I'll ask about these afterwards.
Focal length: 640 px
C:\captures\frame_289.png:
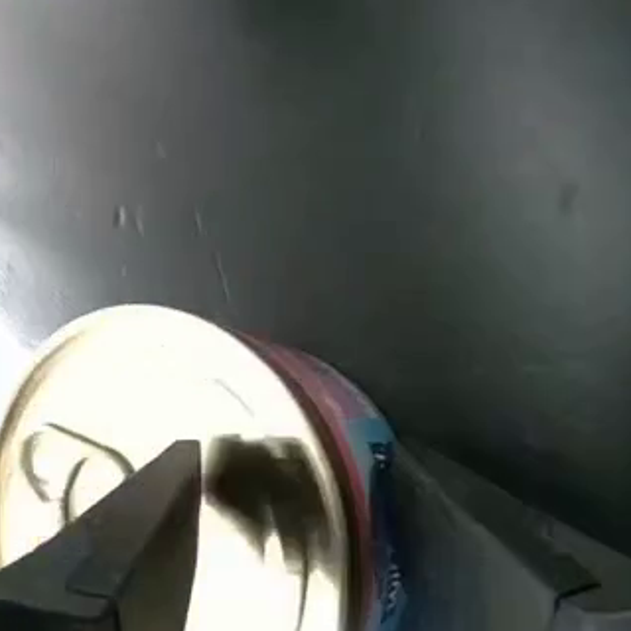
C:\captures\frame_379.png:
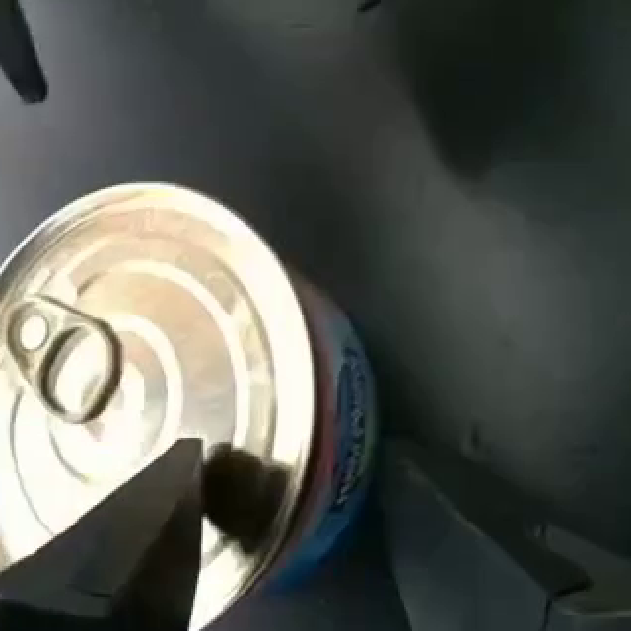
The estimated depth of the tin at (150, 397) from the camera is 0.109 meters.
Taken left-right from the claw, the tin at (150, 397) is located 0.026 meters to the left.
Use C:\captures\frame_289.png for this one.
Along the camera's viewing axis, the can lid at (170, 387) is 0.111 meters out.
